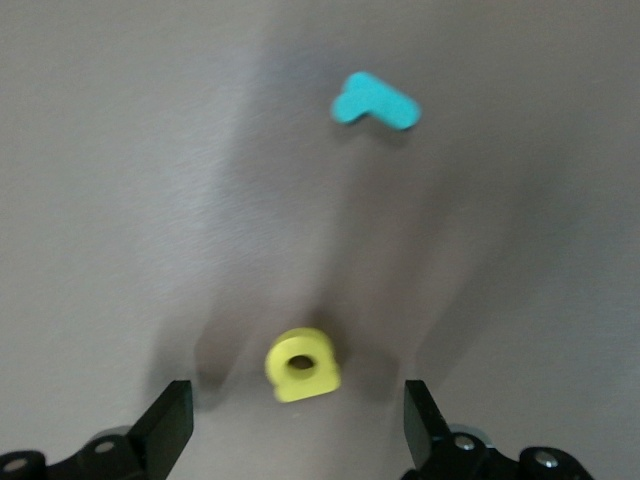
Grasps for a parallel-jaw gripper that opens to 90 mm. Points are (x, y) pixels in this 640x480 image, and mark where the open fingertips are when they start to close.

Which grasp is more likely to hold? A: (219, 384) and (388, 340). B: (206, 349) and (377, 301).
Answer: A

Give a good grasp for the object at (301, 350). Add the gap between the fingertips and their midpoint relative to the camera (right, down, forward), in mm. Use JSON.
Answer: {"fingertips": [[242, 375], [362, 346]], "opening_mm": 47, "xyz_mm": [-8, 44, 147]}

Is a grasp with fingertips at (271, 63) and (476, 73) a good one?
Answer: No

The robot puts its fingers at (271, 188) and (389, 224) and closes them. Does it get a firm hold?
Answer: No

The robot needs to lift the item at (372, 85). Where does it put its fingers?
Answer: [[315, 86], [433, 134]]

